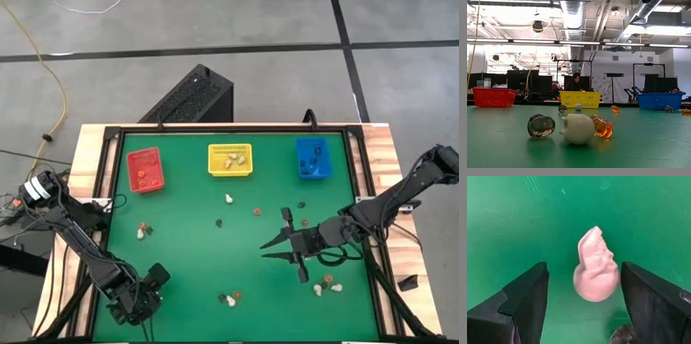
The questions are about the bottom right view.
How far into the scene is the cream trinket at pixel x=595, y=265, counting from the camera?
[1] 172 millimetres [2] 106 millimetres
2
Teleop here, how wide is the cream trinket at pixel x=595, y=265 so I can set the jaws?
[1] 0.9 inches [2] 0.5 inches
1
